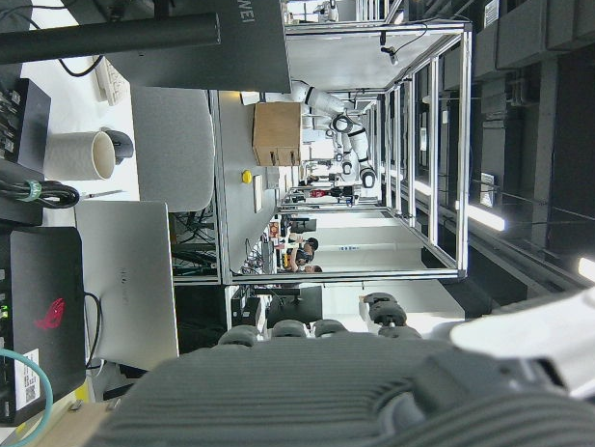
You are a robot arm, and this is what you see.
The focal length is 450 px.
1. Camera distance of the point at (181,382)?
Roughly 102 mm
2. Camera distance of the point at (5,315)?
Roughly 620 mm
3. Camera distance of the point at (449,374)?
Roughly 80 mm
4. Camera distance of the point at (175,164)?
Roughly 1233 mm
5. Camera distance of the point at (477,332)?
Roughly 147 mm
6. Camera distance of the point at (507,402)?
Roughly 68 mm
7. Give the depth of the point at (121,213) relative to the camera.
Roughly 852 mm
